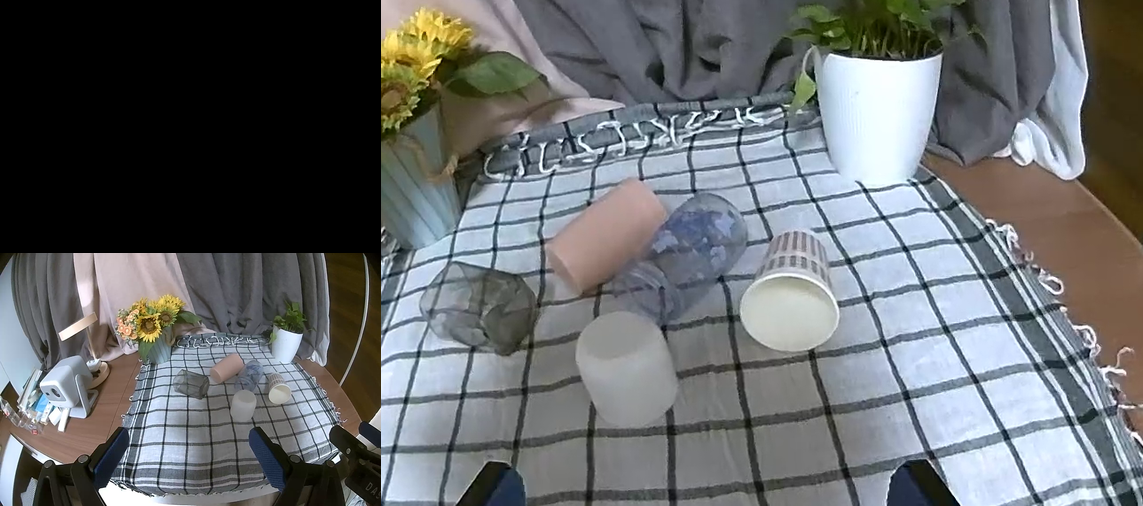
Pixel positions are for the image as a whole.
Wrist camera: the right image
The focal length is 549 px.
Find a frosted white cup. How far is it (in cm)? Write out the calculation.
Location: (625, 366)
Opposite edges: (608, 311), (644, 427)
Size in the image = sqrt((644 - 608)**2 + (427 - 311)**2) = 121 px
True size ~ 8.8 cm
Depth = focal length * true size / size in the image = 549 * 8.8 / 121 = 39.9 cm
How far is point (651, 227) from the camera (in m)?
0.498
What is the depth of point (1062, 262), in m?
0.467
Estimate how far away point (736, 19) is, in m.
0.569
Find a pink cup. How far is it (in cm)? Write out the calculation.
Location: (607, 235)
Opposite edges: (559, 277), (658, 196)
Size in the image = sqrt((658 - 559)**2 + (277 - 196)**2) = 128 px
True size ~ 11.7 cm
Depth = focal length * true size / size in the image = 549 * 11.7 / 128 = 50.2 cm
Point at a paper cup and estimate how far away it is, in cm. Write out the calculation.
Location: (791, 294)
Opposite edges: (771, 240), (798, 353)
Size in the image = sqrt((798 - 771)**2 + (353 - 240)**2) = 116 px
True size ~ 9.4 cm
Depth = focal length * true size / size in the image = 549 * 9.4 / 116 = 44.5 cm
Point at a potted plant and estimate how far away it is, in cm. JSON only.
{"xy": [879, 92], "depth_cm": 49.3}
